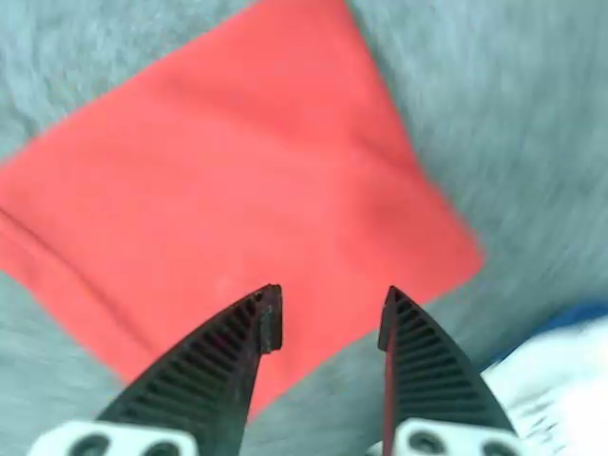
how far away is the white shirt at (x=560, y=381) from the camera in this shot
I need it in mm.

roughly 195 millimeters

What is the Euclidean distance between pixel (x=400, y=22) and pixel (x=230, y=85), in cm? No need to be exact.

roughly 8 centimeters

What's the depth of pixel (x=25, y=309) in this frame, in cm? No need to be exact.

roughly 21 centimeters

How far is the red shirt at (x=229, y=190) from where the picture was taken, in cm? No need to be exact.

roughly 20 centimeters

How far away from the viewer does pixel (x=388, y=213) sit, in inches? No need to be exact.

roughly 8 inches

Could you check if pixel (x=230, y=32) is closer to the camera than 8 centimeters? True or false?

false

